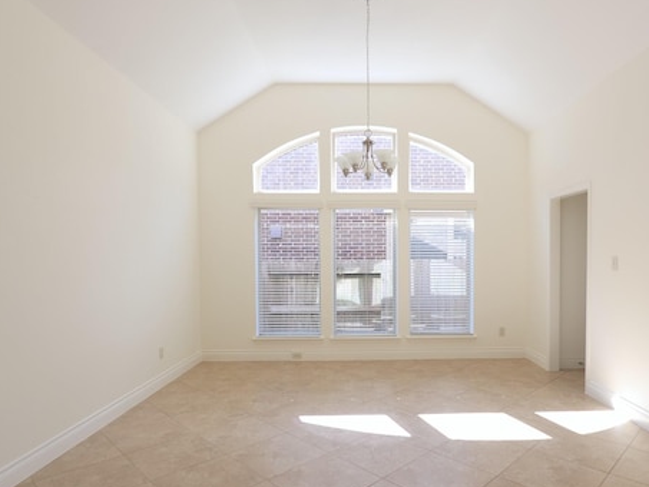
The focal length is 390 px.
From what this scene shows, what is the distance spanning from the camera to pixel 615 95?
3229 mm

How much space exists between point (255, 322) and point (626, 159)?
4.40 metres

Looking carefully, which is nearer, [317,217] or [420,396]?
[420,396]

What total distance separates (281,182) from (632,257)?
13.1 feet

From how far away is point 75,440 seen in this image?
9.73 feet

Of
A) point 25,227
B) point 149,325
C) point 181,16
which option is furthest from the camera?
point 149,325

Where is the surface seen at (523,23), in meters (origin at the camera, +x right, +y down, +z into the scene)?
(1.78, -1.95, 3.36)

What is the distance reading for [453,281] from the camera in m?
5.04

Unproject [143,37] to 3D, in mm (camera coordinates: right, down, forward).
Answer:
(-1458, -1680, 3431)

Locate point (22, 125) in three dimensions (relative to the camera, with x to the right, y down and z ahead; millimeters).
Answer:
(-1891, -738, 2693)

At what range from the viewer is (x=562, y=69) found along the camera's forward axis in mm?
3571

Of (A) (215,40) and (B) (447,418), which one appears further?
(A) (215,40)

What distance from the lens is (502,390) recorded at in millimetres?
3691

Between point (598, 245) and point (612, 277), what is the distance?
1.16 feet

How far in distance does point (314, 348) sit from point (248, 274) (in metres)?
1.31

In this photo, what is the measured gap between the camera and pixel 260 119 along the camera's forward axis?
17.2 ft

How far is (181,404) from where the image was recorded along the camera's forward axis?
12.2 ft

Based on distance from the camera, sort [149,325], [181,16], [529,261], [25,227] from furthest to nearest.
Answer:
[529,261] > [149,325] > [181,16] > [25,227]

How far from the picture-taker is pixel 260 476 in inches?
94.4

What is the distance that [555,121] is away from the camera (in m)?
4.23

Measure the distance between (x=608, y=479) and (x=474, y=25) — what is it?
151 inches

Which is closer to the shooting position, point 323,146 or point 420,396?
point 420,396

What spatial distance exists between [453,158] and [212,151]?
3202 millimetres
